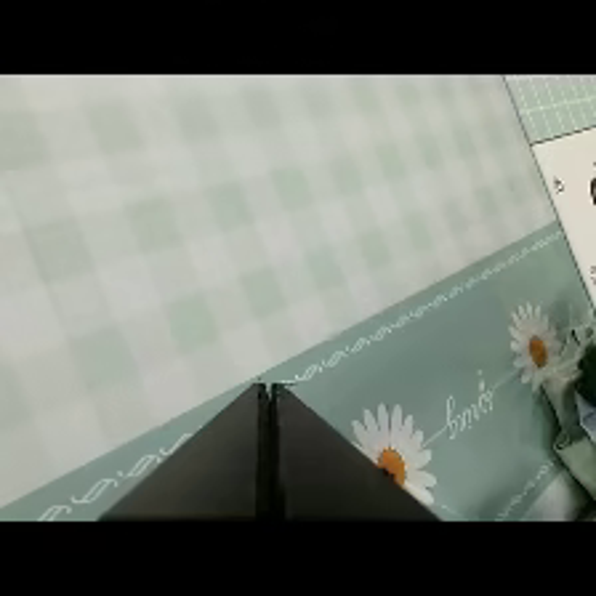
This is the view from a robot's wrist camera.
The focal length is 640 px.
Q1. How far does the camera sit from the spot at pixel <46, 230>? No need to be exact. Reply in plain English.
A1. Measured from the camera, the spot at pixel <46, 230> is 43 centimetres away.

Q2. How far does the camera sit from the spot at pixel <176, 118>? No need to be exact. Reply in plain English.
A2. Measured from the camera, the spot at pixel <176, 118> is 53 centimetres away.

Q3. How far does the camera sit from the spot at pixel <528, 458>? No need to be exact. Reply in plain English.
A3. Measured from the camera, the spot at pixel <528, 458> is 72 centimetres away.

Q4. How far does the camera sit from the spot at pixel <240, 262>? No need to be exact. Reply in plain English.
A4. Measured from the camera, the spot at pixel <240, 262> is 53 centimetres away.

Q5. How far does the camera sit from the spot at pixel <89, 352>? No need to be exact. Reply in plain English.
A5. Measured from the camera, the spot at pixel <89, 352> is 43 centimetres away.

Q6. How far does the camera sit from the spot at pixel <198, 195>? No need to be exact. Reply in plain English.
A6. Measured from the camera, the spot at pixel <198, 195> is 52 centimetres away.

